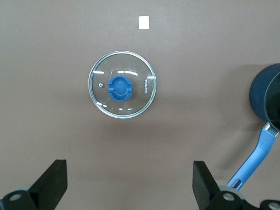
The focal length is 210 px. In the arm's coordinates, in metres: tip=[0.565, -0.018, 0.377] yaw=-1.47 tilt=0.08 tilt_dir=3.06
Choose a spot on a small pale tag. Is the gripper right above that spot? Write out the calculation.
Small pale tag: pixel (143, 22)
Where the gripper would land: (142, 82)
Error right in the picture: about 0.006 m
Error up in the picture: about 0.148 m
Picture right, in the arm's axes = (cos(yaw), sin(yaw)) = (cos(-1.47), sin(-1.47)) = (0.101, -0.995)
Picture up, in the arm's axes = (-sin(yaw), cos(yaw)) = (0.995, 0.101)
Move = error right * picture right + error up * picture up = 0.006 * (0.101, -0.995) + 0.148 * (0.995, 0.101) = (0.148, 0.009) m
New position = tip + move = (0.565, -0.018) + (0.148, 0.009) = (0.713, -0.009) m
Distance to move = sqrt(0.148^2 + 0.009^2) = 0.148 m
Lined up (within 0.02 m)? 0.148 >= 0.02, so no
